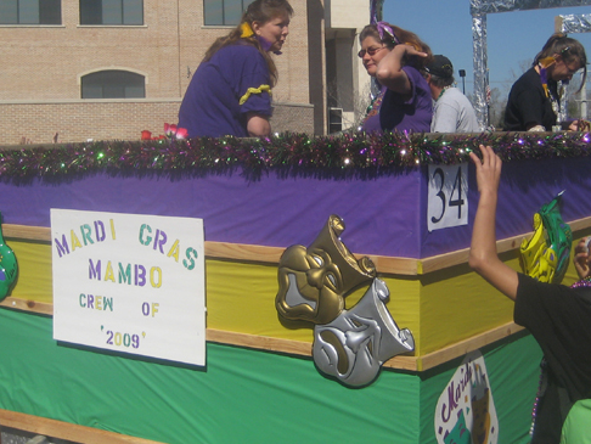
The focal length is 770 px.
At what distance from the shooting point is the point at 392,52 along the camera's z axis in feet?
11.9

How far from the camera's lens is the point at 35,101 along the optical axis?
33677 millimetres

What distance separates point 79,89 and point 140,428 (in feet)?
108

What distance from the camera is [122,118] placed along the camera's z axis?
34274 mm

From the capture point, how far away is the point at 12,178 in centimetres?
391

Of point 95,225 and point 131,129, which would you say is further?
point 131,129

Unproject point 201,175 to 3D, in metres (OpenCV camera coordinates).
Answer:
(-0.40, -0.20, 3.26)

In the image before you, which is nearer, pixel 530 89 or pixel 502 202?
pixel 502 202

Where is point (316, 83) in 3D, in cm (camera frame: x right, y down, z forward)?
(111, -721, 3975)

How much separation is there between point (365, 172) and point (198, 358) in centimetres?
110

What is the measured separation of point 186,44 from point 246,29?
3193cm

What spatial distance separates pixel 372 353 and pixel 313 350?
0.83 feet

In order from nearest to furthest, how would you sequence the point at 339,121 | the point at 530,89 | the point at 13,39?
1. the point at 530,89
2. the point at 13,39
3. the point at 339,121

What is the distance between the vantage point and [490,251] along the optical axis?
248cm

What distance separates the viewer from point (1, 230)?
13.0 ft

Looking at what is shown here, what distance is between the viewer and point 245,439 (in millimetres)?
3193

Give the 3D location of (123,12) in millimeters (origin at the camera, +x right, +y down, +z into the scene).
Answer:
(-7726, -9398, 34418)

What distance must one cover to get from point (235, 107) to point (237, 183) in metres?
0.76

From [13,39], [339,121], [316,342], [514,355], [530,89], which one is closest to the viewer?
[316,342]

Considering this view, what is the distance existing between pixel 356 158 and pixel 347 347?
0.70 m

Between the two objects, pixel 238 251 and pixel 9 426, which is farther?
pixel 9 426

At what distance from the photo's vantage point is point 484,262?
2.47 meters

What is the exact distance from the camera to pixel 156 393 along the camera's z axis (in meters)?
3.43
